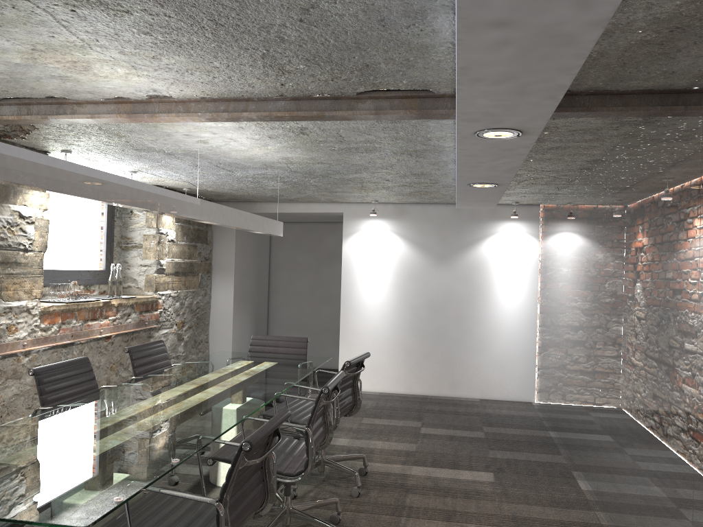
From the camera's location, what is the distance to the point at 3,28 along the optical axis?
1999mm

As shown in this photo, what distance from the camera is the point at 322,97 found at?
8.79ft

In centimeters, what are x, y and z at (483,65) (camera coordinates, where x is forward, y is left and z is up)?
(181, -39, 59)

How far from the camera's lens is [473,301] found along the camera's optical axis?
6733mm

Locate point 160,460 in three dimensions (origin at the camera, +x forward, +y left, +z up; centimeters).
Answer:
(212, 66, -68)

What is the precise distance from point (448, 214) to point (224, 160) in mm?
3129

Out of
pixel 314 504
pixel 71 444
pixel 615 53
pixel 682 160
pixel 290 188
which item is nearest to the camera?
pixel 615 53

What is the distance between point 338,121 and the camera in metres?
3.15

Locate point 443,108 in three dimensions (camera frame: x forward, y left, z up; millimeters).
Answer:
(2613, -393, 667)

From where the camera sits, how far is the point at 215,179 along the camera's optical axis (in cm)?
541

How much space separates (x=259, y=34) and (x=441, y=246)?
5.01 meters

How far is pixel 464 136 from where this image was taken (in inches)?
110

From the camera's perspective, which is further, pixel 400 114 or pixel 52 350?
pixel 52 350

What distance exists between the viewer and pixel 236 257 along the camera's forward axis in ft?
23.8

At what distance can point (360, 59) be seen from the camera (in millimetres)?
2194

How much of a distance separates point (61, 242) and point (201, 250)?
1.97 meters

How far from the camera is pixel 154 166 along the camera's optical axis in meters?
4.79

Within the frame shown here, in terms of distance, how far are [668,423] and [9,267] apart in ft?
12.7

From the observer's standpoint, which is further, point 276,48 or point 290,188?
point 290,188

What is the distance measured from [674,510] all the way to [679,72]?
169cm

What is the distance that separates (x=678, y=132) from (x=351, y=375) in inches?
86.9

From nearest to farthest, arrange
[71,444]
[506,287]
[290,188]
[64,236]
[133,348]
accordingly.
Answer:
[71,444], [133,348], [64,236], [290,188], [506,287]

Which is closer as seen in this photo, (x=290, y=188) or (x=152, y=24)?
(x=152, y=24)
